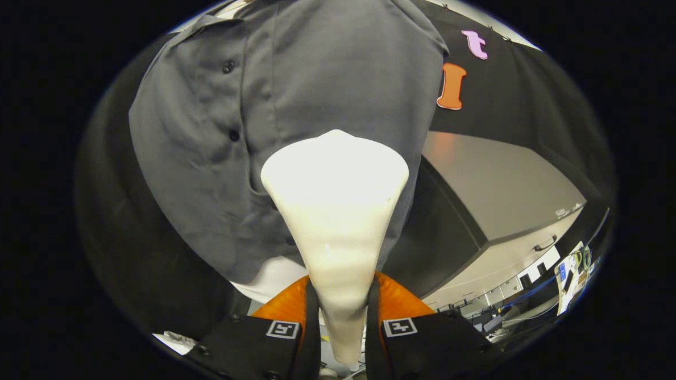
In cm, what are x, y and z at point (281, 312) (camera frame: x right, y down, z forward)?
(-3.4, 8.3, 8.1)

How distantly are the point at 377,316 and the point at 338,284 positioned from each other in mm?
38

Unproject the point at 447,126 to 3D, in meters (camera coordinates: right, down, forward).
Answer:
(0.624, -0.425, 0.859)

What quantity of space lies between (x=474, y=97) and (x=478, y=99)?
41 mm

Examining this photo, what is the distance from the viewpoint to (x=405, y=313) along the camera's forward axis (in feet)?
0.244

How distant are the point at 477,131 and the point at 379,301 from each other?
1258 mm

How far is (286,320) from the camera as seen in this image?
0.240ft

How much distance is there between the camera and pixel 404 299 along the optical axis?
9.1cm

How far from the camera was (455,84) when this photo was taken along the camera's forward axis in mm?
676

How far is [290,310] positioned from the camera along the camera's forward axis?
84 millimetres

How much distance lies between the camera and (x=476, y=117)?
2.588 feet

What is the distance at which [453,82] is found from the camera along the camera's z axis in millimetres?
669

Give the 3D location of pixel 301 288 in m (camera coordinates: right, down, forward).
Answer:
(-0.028, 0.082, 0.114)

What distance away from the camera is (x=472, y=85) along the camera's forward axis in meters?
0.651

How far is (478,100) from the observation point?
2.318ft
